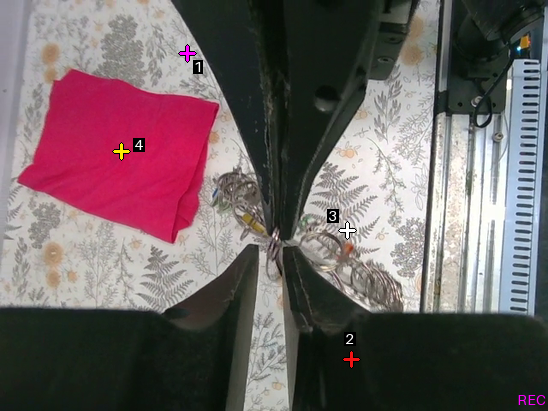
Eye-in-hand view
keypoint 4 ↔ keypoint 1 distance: 190 mm
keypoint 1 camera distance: 535 mm
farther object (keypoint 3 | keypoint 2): keypoint 3
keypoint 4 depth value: 529 mm
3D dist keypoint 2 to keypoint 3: 444 mm
